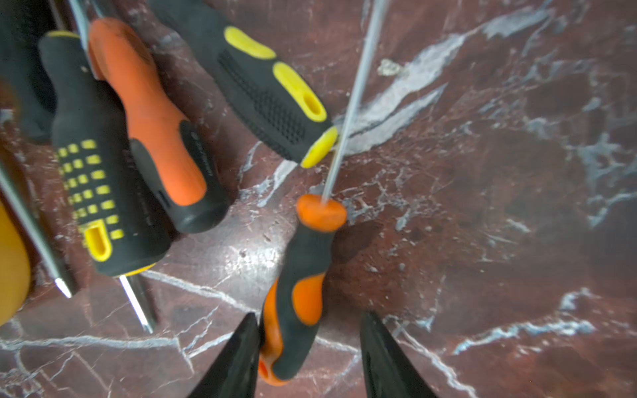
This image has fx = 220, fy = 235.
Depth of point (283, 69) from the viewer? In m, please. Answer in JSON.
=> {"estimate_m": 0.074}
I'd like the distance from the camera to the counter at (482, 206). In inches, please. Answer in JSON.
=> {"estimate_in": 3.7}
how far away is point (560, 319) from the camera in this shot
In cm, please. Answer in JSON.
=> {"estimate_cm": 9.7}
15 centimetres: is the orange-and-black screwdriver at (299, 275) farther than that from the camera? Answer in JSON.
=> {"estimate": false}
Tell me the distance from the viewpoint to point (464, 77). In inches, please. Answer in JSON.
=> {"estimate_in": 3.4}
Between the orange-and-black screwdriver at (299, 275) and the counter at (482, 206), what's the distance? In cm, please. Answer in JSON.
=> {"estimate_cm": 8.0}
